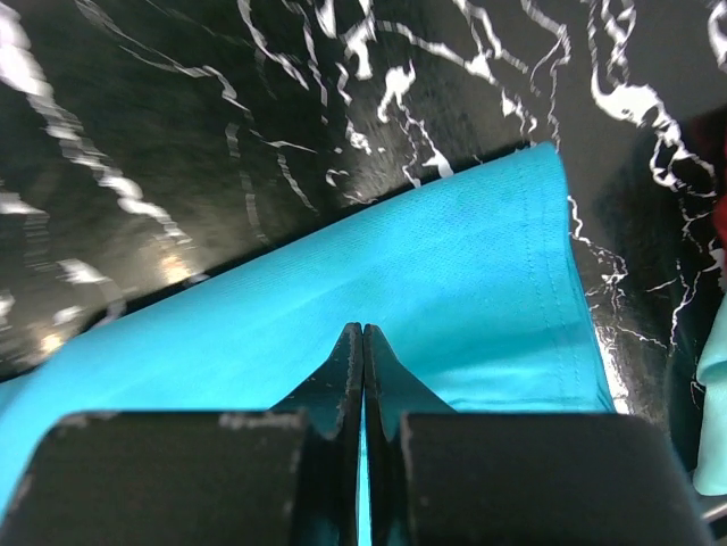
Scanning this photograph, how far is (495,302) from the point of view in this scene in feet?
0.68

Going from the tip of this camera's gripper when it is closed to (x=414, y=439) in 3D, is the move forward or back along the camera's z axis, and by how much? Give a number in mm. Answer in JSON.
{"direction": "back", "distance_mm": 116}

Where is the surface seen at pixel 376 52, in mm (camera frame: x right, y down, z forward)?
(3, -86, 169)

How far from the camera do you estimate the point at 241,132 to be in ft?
0.56

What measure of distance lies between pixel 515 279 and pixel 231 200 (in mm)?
129

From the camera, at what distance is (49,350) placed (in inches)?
7.46

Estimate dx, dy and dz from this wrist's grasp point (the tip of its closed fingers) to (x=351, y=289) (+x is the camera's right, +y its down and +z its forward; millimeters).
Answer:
(-6, -14, 48)

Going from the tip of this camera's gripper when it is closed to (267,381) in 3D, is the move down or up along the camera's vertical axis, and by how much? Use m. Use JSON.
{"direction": "down", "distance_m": 0.029}

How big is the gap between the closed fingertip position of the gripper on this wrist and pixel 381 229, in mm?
54

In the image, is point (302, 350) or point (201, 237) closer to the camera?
point (201, 237)

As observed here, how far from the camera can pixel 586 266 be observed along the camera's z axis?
0.21 m

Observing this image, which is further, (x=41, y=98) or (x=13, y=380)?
(x=13, y=380)

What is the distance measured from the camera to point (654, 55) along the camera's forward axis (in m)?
0.18

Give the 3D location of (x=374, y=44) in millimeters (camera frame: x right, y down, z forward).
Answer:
(2, -89, 168)

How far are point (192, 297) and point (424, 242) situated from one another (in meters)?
0.10

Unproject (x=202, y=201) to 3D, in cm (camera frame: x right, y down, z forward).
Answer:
(-6.6, -3.1, 17.8)

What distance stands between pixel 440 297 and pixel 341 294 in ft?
0.15

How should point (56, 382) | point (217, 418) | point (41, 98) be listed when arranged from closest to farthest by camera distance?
point (217, 418), point (41, 98), point (56, 382)

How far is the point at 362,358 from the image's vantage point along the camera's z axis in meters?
0.11

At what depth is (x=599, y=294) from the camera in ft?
0.73

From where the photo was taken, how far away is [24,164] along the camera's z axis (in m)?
0.16

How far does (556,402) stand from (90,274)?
0.21 meters

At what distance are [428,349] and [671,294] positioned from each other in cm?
13.4

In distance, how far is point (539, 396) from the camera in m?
0.20

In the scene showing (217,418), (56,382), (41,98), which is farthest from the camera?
(56,382)

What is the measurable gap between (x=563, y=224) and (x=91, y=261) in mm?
197
